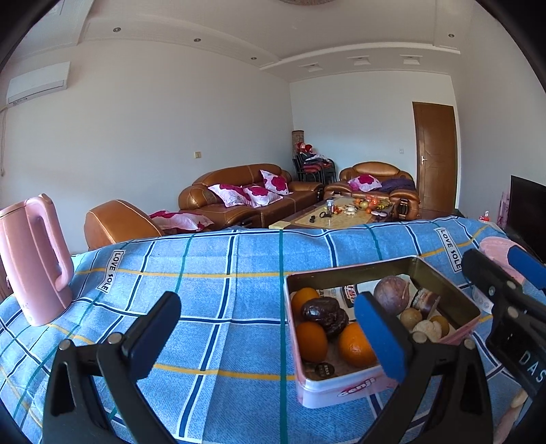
1. The surface at (197, 118) — depth (cm)?
Approximately 237 cm.
2. The surface at (417, 285) — depth (cm)?
Approximately 24 cm.
3. The surface at (230, 204) — depth (cm)?
Approximately 216 cm.
4. The surface at (207, 186) — depth (cm)?
Approximately 239 cm.
5. The surface at (258, 146) — depth (cm)?
Approximately 336 cm.
